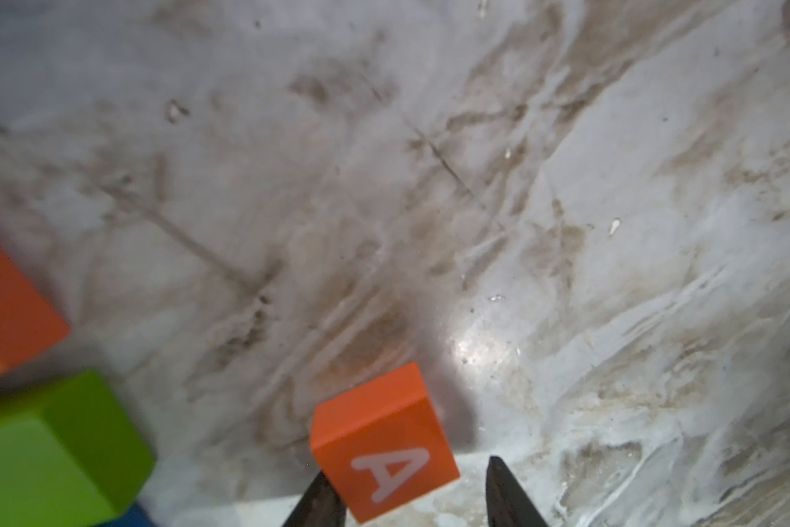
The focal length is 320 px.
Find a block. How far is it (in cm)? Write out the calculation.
Position in the image: (380, 447)
Opposite edges: (323, 471), (437, 418)
Apparent span = √((437 - 323)² + (471 - 418)²) = 126 px
True span ≈ 3.0 cm
Distance from the camera = focal length × true span / apparent span = 320 × 3.0 / 126 = 7.6 cm
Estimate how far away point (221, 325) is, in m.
0.075
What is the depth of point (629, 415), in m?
0.112
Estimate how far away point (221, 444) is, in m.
0.085
